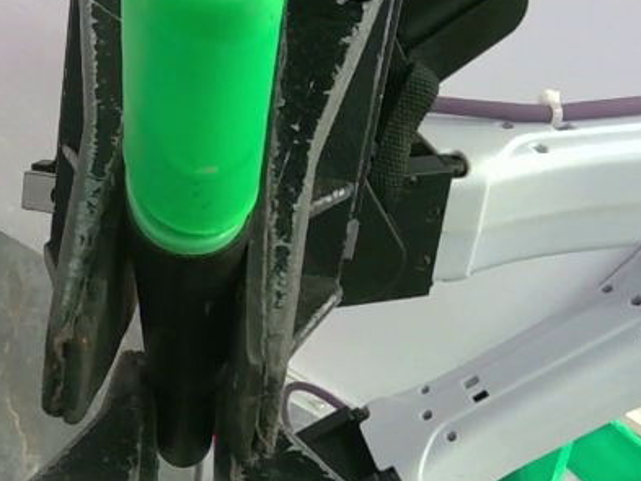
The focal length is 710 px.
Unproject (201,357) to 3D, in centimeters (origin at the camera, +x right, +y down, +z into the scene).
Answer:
(-1.7, 1.7, 9.8)

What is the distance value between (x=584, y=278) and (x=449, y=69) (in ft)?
1.698

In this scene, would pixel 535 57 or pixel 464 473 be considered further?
pixel 535 57

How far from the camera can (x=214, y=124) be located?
7.5cm

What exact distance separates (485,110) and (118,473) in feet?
0.839

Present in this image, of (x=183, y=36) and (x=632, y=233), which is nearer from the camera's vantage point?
(x=183, y=36)

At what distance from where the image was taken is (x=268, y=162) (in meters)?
0.102

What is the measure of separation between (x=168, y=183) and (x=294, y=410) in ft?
2.089

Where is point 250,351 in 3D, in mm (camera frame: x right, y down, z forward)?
(-9, 14, 88)

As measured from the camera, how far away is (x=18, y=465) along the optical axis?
1.358ft

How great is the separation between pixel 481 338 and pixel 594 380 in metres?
0.373

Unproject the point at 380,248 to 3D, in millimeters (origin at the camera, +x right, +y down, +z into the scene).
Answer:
(20, 3, 261)

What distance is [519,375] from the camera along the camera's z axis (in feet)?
1.257

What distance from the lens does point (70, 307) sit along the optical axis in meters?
0.084

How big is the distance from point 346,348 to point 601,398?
1.257ft

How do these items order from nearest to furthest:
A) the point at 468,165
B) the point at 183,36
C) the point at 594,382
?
the point at 183,36 → the point at 468,165 → the point at 594,382

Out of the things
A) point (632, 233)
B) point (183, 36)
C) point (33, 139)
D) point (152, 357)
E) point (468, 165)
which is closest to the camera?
point (183, 36)

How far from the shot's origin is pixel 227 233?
0.280 ft

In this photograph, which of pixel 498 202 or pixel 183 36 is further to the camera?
pixel 498 202

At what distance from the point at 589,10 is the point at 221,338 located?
0.603 metres

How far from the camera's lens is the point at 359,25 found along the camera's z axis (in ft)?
0.407

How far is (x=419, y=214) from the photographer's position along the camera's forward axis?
0.269 metres

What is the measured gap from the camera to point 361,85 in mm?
147
